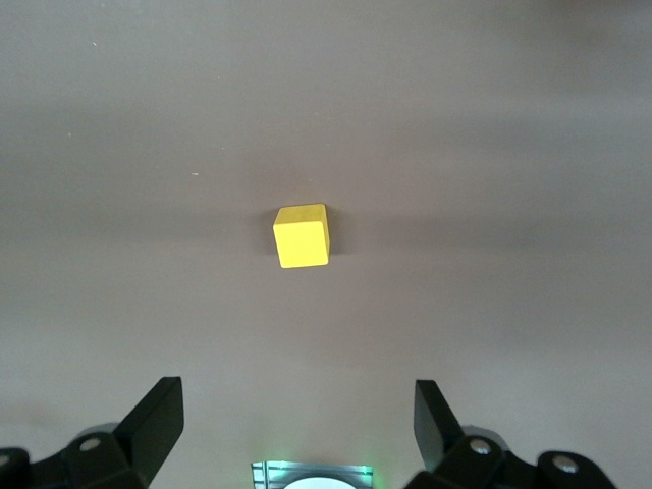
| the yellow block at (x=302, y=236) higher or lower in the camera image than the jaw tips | Higher. |
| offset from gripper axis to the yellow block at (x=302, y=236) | Left 1.3 centimeters / up 4.2 centimeters. |
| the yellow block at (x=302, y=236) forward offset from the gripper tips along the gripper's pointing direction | 23.0 centimeters. |
